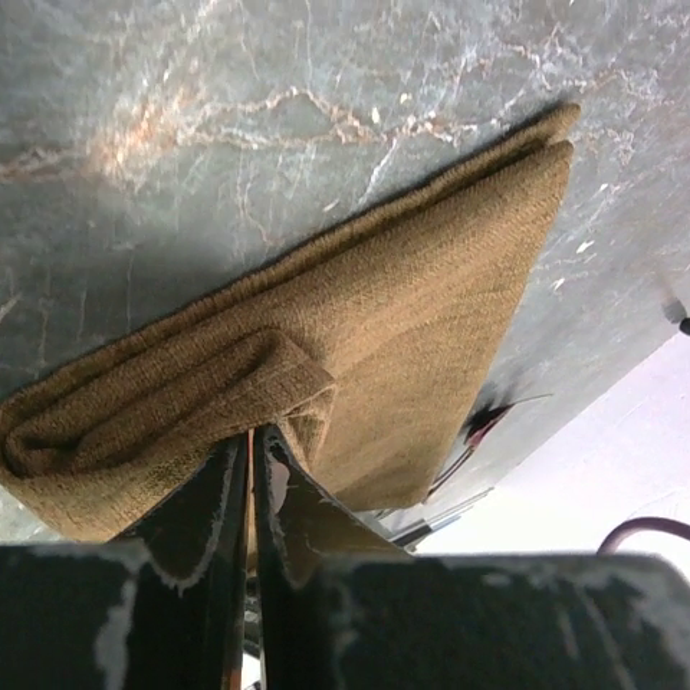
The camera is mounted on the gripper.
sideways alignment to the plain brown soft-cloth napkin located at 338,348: 0.023 metres to the right.
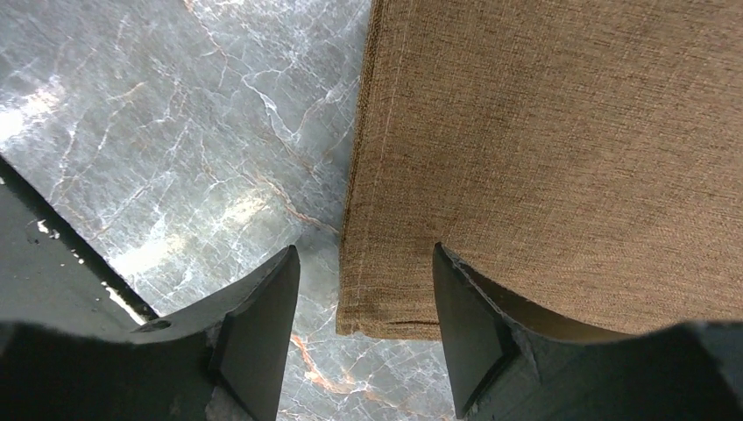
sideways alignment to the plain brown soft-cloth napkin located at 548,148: 0.067 metres to the right.
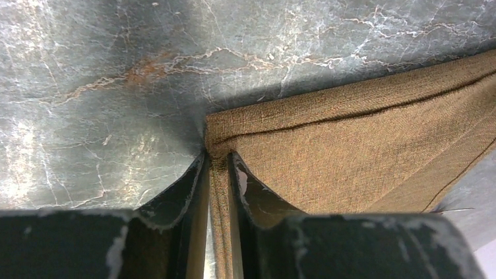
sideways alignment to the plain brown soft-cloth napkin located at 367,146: 0.095 metres to the right.
